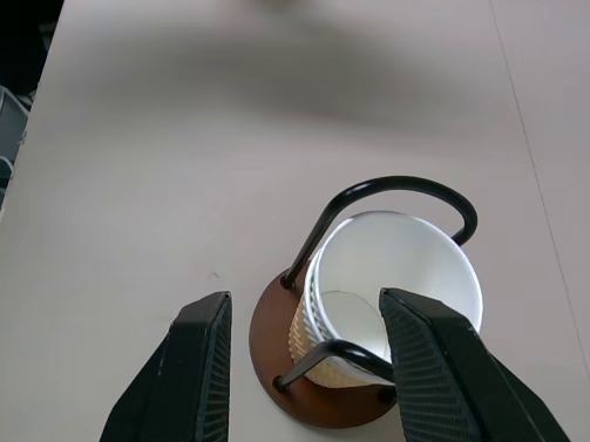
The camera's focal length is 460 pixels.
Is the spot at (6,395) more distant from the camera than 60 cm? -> Nope.
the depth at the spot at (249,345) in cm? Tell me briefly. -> The spot at (249,345) has a depth from the camera of 27.8 cm.
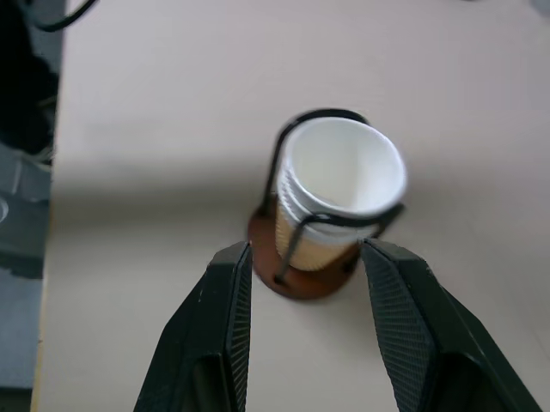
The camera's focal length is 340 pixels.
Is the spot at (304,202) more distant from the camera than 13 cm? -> Yep.
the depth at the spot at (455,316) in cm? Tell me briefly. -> The spot at (455,316) has a depth from the camera of 6.4 cm.
